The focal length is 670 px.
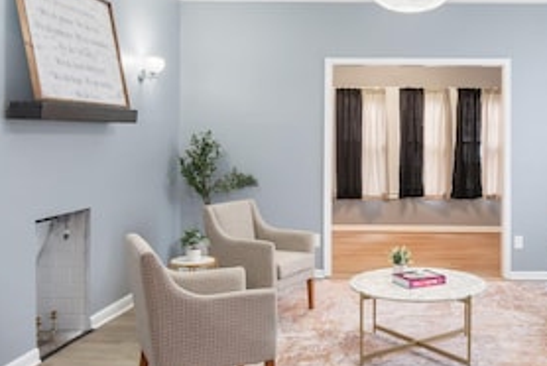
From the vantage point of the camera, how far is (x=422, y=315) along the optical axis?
195 inches

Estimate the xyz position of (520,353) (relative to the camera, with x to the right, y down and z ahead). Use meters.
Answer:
(1.54, 1.07, 4.06)

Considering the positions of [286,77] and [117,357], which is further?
[286,77]

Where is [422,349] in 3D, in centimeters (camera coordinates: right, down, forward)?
(95, 106, 425)

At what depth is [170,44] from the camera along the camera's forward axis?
630cm

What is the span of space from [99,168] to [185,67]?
6.36 ft

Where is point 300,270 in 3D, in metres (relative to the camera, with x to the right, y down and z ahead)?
(0.22, 0.65, 5.13)

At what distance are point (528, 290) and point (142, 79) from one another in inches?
147

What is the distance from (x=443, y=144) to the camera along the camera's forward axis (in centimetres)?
928

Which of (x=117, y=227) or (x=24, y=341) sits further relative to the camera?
(x=117, y=227)

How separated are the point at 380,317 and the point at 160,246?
2.17 meters

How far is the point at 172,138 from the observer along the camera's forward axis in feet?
21.1

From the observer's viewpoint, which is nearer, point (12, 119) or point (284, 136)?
point (12, 119)

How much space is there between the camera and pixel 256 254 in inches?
191

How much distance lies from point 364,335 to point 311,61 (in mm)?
2859

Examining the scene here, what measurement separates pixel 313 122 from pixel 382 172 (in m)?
3.30

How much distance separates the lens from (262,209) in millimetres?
6525

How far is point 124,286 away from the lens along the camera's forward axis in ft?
18.0

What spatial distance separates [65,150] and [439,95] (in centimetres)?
603

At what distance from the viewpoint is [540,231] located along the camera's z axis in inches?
240

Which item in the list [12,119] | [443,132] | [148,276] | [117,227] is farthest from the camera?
[443,132]

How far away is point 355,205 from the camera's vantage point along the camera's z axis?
383 inches

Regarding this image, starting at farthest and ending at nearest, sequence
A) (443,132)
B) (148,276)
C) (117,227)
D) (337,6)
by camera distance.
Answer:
(443,132) → (337,6) → (117,227) → (148,276)
